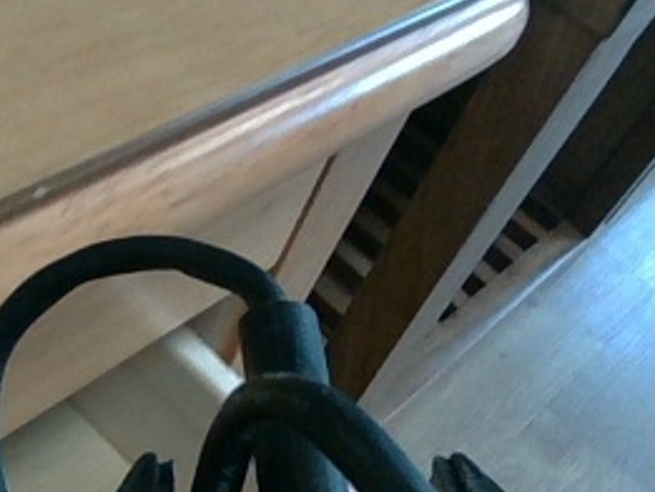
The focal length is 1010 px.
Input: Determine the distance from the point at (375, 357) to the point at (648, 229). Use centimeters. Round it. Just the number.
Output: 72
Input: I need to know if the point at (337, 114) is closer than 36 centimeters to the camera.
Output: yes
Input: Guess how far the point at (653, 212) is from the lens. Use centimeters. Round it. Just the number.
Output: 119
